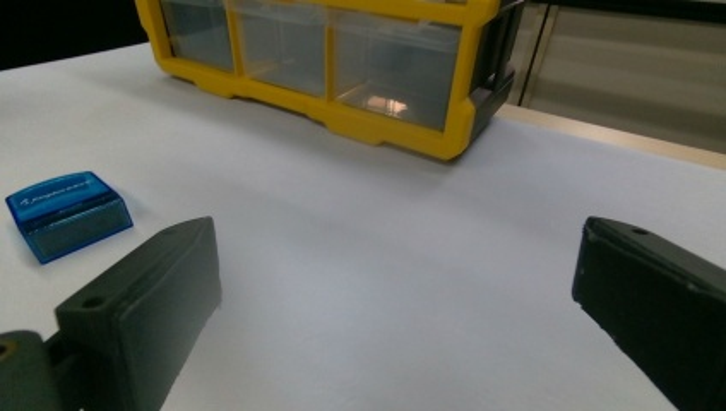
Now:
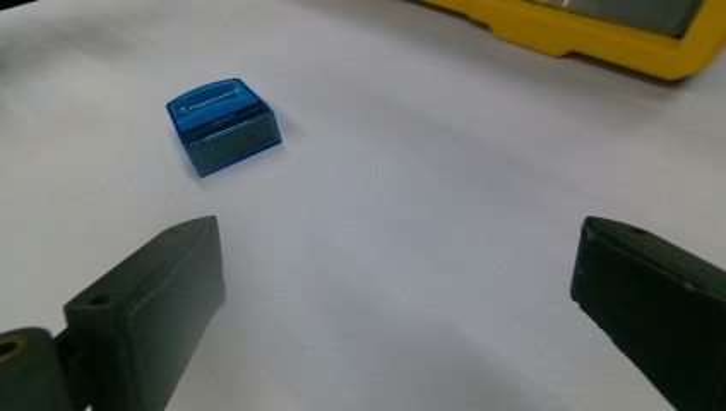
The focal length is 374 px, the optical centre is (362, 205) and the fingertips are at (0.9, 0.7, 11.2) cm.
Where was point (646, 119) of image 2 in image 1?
[433, 188]
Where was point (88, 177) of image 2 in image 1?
out of view
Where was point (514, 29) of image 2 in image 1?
[342, 126]
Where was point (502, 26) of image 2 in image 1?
[334, 123]
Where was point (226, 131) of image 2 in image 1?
[71, 218]
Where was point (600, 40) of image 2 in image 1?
[398, 133]
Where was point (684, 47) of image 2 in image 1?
[446, 137]
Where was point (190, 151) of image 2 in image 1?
[30, 240]
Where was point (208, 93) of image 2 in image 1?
[56, 185]
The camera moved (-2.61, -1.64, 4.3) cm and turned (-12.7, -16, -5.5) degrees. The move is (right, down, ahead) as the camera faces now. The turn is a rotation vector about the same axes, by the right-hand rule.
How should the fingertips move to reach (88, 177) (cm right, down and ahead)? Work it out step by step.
Same point in image 1: out of view, so can't triangulate
Estimated depth ~ 20.9 cm
Right of the camera ~ -15.5 cm
Down from the camera ~ -1.6 cm
Offset = (right, down, depth) - fingertips = (-15.5, -1.6, 20.9) - (0.9, 0.7, 11.2) = (-16.4, -2.3, 9.7) cm
Between the fingers? no
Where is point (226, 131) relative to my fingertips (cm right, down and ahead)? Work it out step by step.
Same point in image 1: (71, 218)
Lens distortion: small, but the point shifts too little to triangulate reliably
Estimated depth ~ 19.7 cm
Right of the camera = (x - centre x) * depth / focal length = (226 - 362) * 19.7 / 374 = -7.2 cm
Down from the camera = (y - centre y) * depth / focal length = (131 - 205) * 19.7 / 374 = -3.9 cm
Offset = (right, down, depth) - fingertips = (-7.2, -3.9, 19.7) - (0.9, 0.7, 11.2) = (-8.1, -4.6, 8.5) cm
Between the fingers? no
